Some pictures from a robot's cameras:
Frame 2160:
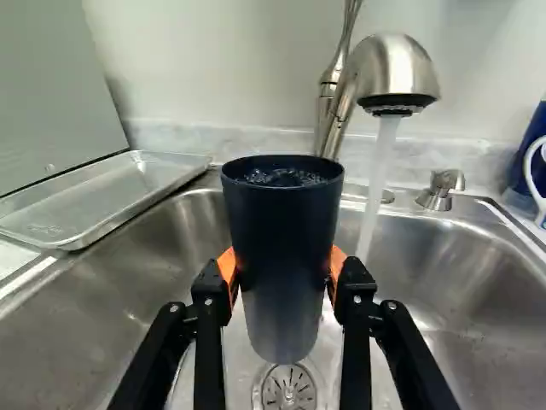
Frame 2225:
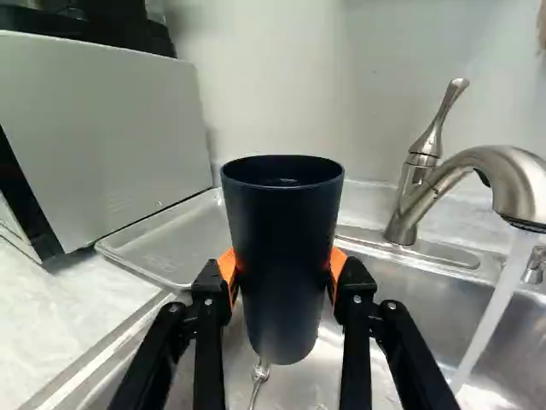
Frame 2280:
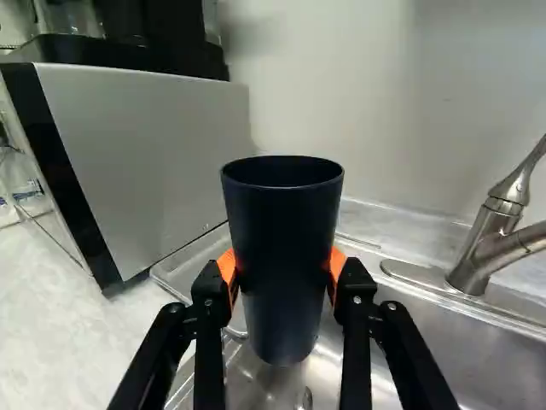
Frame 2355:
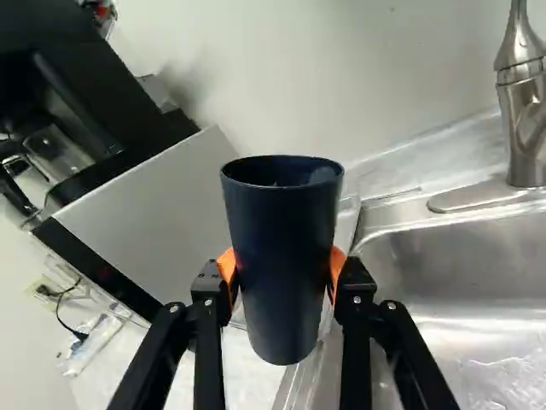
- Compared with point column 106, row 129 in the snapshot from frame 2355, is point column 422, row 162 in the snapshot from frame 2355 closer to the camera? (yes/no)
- No.
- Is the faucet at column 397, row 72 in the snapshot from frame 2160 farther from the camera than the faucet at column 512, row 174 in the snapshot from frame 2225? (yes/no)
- No.
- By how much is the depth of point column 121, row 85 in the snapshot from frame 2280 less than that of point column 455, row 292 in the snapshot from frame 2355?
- 11.6 cm.
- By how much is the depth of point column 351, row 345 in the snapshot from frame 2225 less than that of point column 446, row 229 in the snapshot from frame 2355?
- 22.5 cm.
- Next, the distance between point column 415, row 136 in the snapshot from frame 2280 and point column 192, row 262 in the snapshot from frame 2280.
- 50.2 cm.
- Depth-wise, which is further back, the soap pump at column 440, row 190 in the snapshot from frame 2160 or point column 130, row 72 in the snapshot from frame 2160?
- Point column 130, row 72 in the snapshot from frame 2160.
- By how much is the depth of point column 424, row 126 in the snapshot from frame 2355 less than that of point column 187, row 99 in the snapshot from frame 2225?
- 6.7 cm.
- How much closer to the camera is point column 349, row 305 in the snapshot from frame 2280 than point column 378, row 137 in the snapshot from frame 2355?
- 30.7 cm.
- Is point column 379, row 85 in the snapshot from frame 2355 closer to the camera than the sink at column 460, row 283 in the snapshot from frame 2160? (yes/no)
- No.
